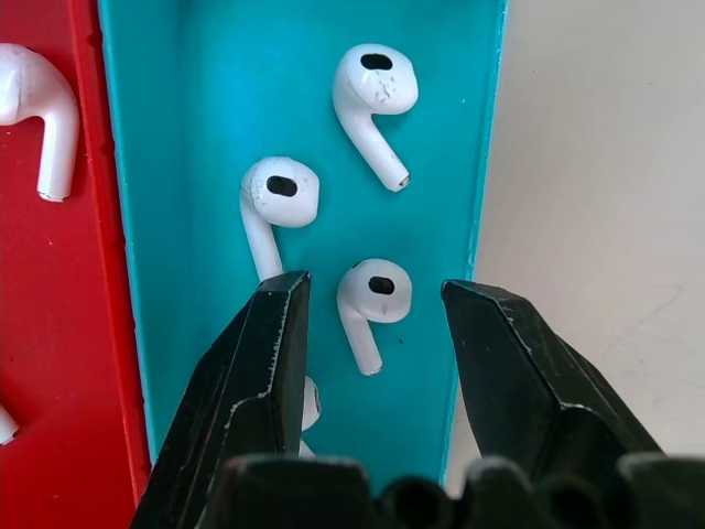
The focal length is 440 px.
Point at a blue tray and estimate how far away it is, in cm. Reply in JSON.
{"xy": [198, 132], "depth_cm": 9.8}
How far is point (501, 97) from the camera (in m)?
0.100
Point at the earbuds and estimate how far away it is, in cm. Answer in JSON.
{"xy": [372, 300], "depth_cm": 10.3}
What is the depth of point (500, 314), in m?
0.077
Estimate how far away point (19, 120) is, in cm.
8.9
